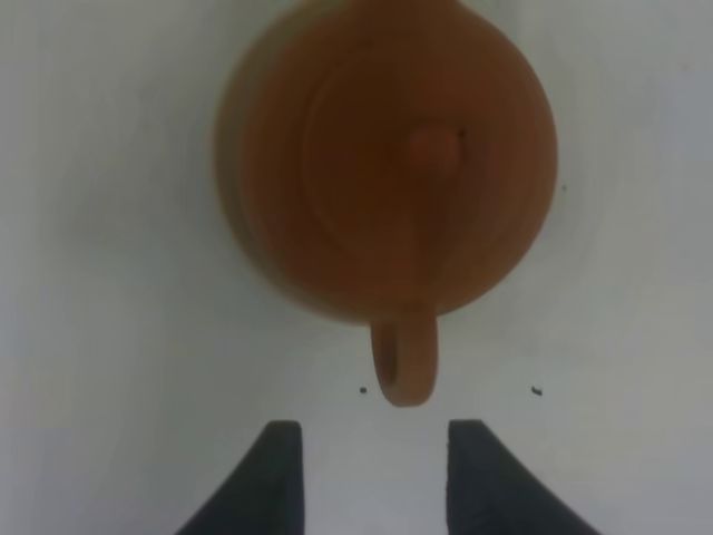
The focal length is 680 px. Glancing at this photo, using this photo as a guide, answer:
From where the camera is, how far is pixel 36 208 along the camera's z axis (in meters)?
0.222

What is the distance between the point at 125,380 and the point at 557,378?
15.0 centimetres

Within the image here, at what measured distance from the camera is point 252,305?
23.1 centimetres

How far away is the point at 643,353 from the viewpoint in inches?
9.72

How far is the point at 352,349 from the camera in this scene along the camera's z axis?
23.5cm

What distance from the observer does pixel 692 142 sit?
24.7 cm

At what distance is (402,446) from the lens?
0.239 m

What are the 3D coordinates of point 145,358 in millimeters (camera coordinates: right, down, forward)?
(-70, 32, 228)

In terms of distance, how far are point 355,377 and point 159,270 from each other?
0.076 meters

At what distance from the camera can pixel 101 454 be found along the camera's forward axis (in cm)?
22.7

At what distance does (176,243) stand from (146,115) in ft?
0.142

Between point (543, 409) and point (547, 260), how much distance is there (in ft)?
0.175

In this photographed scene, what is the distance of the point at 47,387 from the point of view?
224 mm

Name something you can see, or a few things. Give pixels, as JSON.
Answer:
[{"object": "brown teapot", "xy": [390, 168]}]

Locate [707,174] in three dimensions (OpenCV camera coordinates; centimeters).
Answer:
(12.8, -3.2, 24.8)
